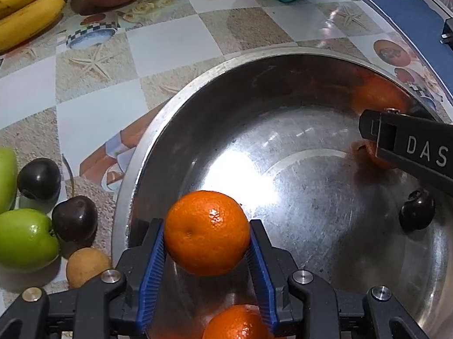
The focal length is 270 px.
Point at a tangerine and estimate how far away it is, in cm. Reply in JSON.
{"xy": [207, 227], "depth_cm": 10.0}
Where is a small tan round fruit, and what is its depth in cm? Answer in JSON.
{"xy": [88, 262], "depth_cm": 11.7}
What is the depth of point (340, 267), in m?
0.13
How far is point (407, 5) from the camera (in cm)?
27.7
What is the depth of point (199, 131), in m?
0.15
